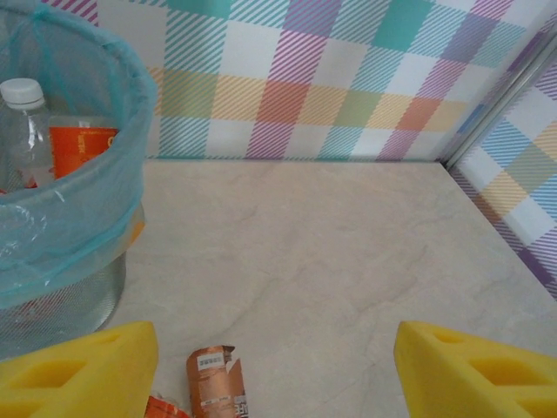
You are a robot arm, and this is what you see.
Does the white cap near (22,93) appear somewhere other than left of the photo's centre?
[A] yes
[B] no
B
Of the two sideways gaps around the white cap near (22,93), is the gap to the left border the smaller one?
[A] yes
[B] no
A
